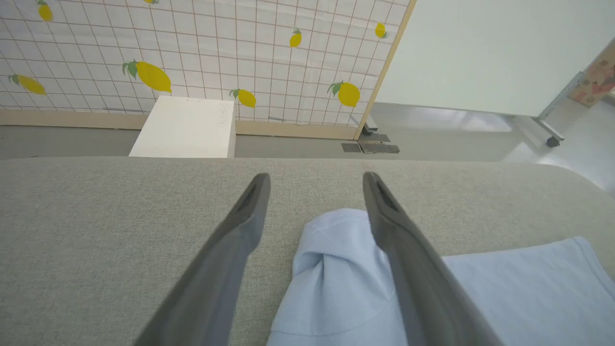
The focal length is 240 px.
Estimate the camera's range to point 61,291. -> 16.8 centimetres
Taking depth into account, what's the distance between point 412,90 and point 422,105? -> 12.0 centimetres
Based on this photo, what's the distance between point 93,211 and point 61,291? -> 7.6 centimetres
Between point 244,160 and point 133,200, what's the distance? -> 12.9 centimetres
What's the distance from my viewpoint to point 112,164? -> 27.1 centimetres
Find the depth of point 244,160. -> 31.2 centimetres
